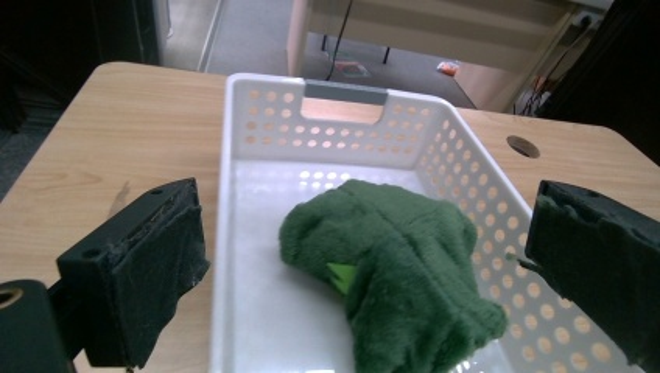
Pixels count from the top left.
**At what distance from the camera does the surface at x=125, y=33 appear? Give it in m. Roughly is fine. Answer in a sentence.**
The distance from the camera to the surface at x=125, y=33 comes out to 1.15 metres.

**Find the green cloth. Give the pixel, then the depth in m.**
x=397, y=263, 0.20 metres

